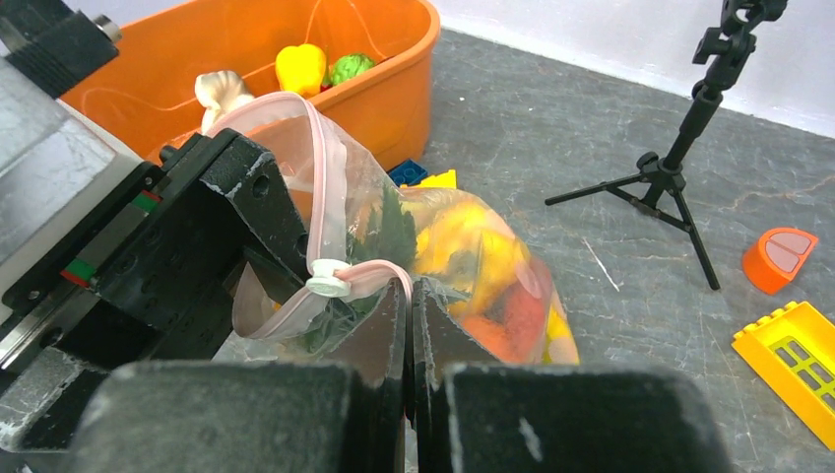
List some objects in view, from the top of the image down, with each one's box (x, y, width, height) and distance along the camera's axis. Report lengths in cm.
1. black tripod: [545, 0, 242, 290], 30.7 cm
2. orange plastic bin: [62, 0, 378, 169], 52.1 cm
3. yellow toy bell pepper: [275, 43, 52, 56], 54.0 cm
4. green toy cabbage: [330, 53, 45, 33], 51.9 cm
5. white toy garlic: [195, 70, 59, 64], 54.3 cm
6. blue toy block: [388, 160, 40, 27], 50.7 cm
7. yellow plastic block: [401, 169, 56, 19], 48.1 cm
8. orange toy block: [742, 228, 76, 68], 39.5 cm
9. yellow plastic block: [732, 302, 103, 148], 36.8 cm

